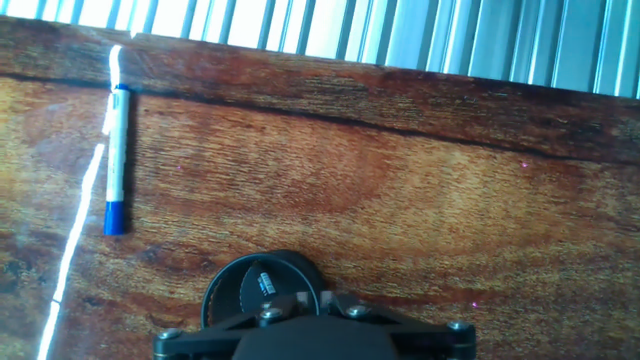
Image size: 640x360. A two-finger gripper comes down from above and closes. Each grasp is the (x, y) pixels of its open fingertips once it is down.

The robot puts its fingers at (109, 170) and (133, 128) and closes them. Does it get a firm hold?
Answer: No

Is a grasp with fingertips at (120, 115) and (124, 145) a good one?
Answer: No

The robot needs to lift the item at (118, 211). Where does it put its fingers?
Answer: [[103, 159], [138, 159]]

